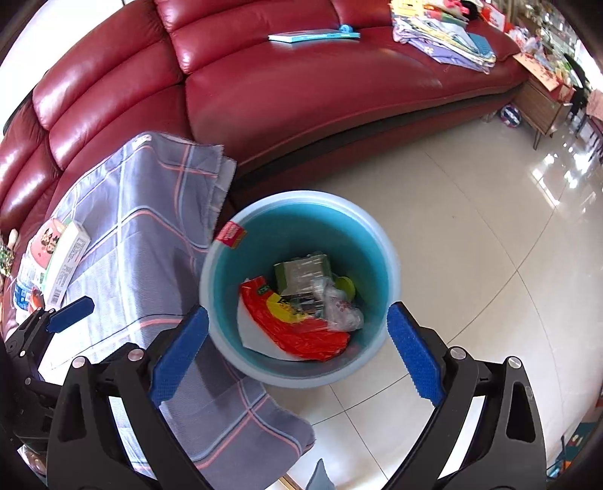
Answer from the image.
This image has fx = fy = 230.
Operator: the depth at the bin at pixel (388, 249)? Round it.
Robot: The bin at pixel (388, 249) appears at a camera distance of 25cm.
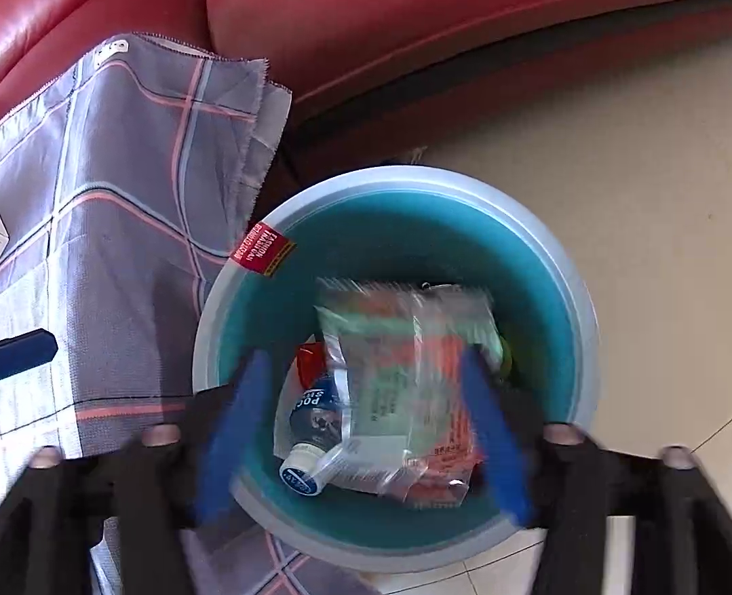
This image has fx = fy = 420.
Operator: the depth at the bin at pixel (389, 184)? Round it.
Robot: The bin at pixel (389, 184) appears at a camera distance of 25cm.
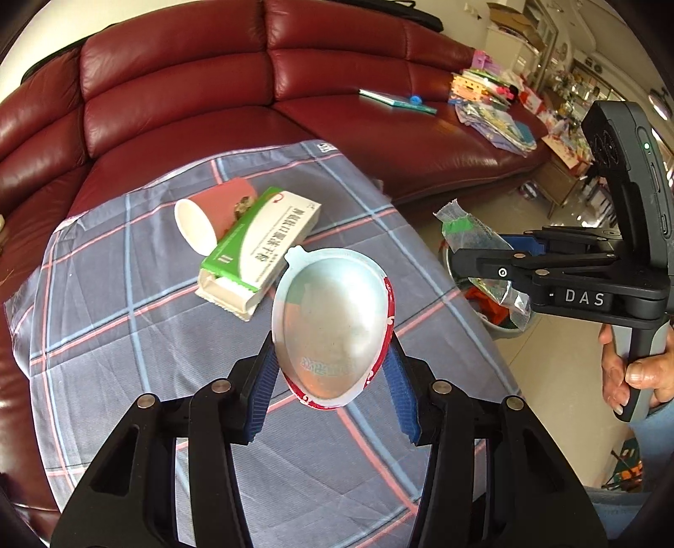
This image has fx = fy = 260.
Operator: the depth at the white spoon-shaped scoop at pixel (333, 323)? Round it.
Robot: The white spoon-shaped scoop at pixel (333, 323) appears at a camera distance of 12cm.
